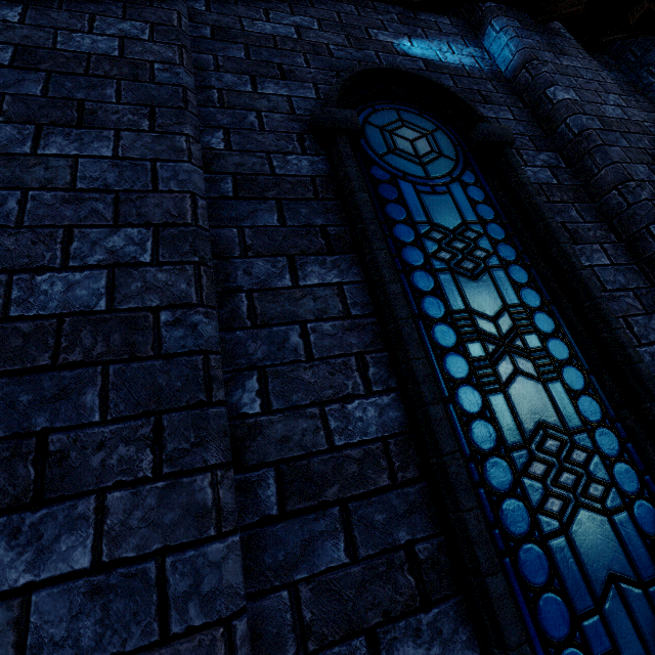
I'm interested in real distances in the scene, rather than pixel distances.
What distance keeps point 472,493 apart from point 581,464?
0.73 meters

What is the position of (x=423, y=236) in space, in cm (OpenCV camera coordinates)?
(57, -54, 197)

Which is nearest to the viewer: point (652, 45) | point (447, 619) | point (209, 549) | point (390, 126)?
point (209, 549)

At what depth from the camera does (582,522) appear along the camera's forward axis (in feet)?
4.66

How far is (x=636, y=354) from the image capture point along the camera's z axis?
5.69 ft

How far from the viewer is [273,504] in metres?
1.17

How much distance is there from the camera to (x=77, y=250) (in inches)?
46.6

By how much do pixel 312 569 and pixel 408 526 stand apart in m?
0.38

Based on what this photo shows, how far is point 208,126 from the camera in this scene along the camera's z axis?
1922 mm

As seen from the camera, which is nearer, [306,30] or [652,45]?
[306,30]

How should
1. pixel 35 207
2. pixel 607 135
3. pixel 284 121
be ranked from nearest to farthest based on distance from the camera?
pixel 35 207 < pixel 284 121 < pixel 607 135

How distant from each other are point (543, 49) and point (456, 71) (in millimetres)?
927

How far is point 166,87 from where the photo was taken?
65.6 inches

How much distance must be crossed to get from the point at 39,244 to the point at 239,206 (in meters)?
0.86

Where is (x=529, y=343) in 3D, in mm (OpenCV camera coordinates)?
(1107, 87, 1793)

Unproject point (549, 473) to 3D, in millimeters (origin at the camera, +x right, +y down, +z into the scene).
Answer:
(1005, 661, 1485)

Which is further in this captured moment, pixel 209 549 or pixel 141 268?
pixel 141 268

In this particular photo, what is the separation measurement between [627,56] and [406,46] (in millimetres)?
3139

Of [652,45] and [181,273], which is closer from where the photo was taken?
[181,273]

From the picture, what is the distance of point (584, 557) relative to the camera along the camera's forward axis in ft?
4.46

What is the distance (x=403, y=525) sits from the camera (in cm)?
123

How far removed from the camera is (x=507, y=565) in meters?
1.28

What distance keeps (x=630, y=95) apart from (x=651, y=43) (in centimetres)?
70
